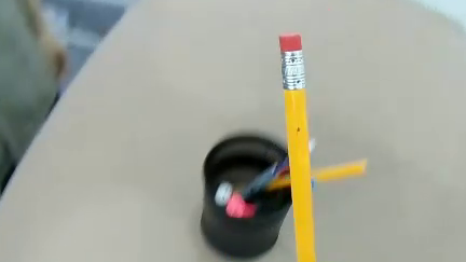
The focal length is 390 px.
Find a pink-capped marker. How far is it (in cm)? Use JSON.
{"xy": [240, 209], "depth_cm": 29.3}
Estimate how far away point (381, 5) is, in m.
0.68
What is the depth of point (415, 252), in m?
0.43
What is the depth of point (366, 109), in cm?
52.4
